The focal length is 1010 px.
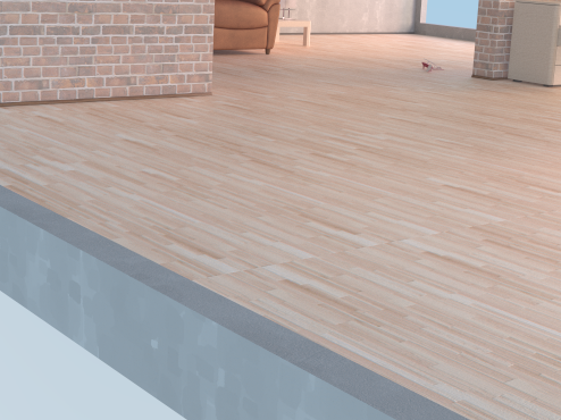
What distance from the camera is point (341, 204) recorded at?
3.50 m

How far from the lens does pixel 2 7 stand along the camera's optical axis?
5071 mm

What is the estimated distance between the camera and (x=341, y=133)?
4.92 m

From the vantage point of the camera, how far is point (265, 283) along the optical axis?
264cm

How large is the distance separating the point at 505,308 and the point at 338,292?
423 mm

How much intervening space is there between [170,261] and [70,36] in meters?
2.88

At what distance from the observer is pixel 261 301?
250 centimetres

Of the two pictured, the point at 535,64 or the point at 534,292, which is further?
the point at 535,64

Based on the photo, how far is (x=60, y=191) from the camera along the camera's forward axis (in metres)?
3.50

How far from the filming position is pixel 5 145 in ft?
13.8

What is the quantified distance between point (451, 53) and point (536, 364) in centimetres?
771

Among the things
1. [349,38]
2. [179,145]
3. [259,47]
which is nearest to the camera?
[179,145]

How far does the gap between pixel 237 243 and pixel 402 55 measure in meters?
6.54

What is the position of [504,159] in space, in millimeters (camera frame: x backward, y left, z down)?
(-4469, -1003, -226)

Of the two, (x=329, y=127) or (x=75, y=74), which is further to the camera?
(x=75, y=74)

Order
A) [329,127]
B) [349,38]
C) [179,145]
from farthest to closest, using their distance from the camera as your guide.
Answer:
[349,38]
[329,127]
[179,145]

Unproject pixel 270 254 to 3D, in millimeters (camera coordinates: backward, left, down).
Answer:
(-2886, 27, 127)

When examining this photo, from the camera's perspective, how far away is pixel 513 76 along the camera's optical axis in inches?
295

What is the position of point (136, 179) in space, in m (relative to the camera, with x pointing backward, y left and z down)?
(-3.72, 0.53, -0.11)

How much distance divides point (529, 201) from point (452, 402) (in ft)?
6.06

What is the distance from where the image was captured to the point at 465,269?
283 cm

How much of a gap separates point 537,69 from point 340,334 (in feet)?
18.0

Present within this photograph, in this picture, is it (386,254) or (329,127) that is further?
(329,127)
